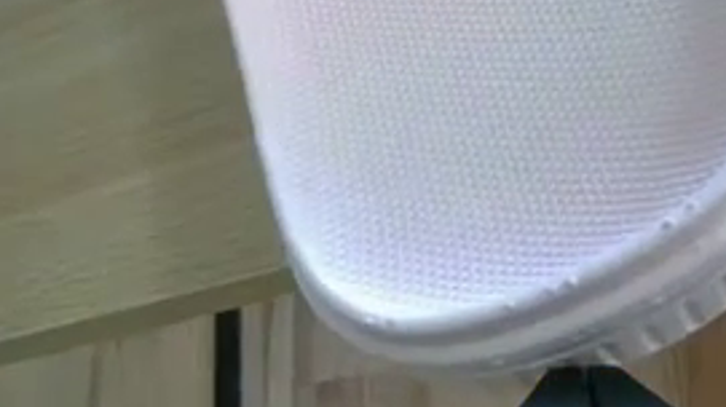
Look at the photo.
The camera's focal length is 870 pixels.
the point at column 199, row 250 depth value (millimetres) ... 159
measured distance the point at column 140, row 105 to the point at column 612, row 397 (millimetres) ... 119
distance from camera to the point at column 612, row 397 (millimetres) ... 88
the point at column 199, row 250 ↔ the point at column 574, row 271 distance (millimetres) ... 84
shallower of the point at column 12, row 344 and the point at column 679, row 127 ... point at column 679, row 127
